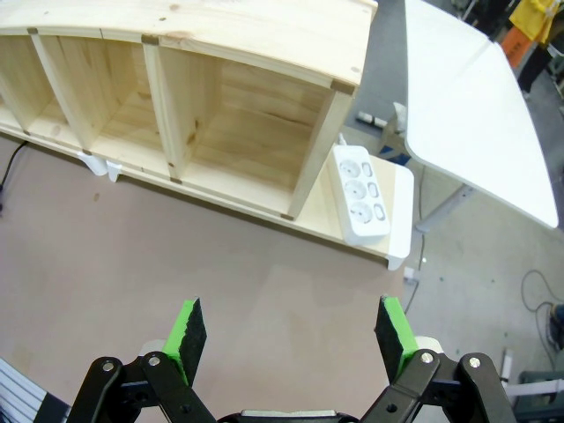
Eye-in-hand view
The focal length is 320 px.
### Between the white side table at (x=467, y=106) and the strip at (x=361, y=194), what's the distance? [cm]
68.6 cm

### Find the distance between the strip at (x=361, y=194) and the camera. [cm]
51.7 cm

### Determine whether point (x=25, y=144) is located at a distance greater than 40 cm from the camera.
yes

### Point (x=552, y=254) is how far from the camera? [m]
1.907 m

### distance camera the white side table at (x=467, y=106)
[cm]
88.5 cm

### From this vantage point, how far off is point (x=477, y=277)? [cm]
168.5 cm

